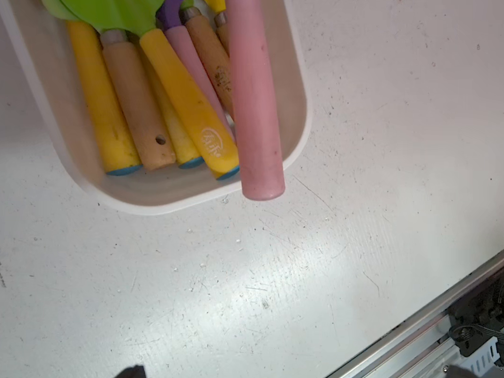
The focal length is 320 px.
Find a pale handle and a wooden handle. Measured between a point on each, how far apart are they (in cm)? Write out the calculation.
Pale handle: pixel (177, 34), depth ≈ 22.3 cm
Wooden handle: pixel (120, 54), depth ≈ 21.1 cm
Difference in the image plane ≈ 3.8 cm
Depth difference = 22.3 − 21.1 = 1.2 cm
Total distance = √(difference in the image plane² + depth difference²) = √(3.8² + 1.2²) = 4.0 cm
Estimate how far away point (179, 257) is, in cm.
26.8
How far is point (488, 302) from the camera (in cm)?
41.8
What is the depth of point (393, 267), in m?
0.36
